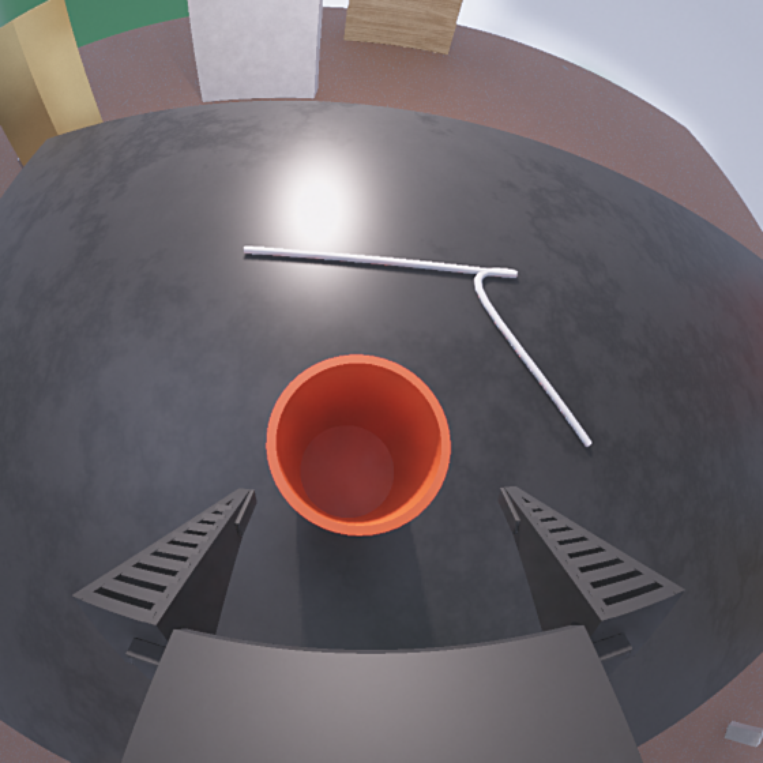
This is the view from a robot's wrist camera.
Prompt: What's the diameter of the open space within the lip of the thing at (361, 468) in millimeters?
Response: 75 mm

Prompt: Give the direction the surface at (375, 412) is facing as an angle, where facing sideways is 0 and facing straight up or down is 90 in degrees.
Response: 1°

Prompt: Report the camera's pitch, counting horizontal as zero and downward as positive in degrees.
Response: 68°

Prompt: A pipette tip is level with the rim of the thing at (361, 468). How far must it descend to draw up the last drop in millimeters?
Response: 120 mm

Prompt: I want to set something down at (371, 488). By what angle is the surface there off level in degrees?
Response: 0°

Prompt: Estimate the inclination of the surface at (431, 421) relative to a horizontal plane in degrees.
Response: 89°

